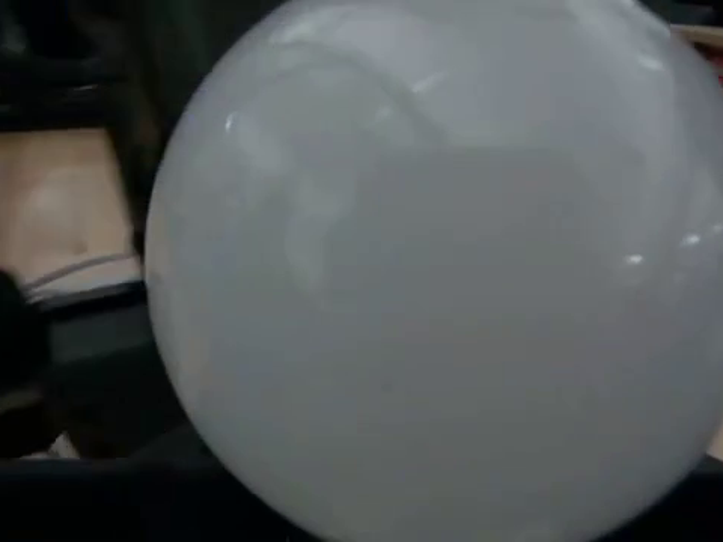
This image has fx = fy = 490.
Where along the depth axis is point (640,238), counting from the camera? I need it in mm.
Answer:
48 mm
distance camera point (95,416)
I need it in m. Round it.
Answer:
0.10 m
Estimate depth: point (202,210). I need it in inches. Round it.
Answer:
2 in
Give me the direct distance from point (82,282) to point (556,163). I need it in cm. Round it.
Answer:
28 cm
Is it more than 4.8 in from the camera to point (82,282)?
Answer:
yes
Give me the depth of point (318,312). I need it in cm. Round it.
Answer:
5 cm
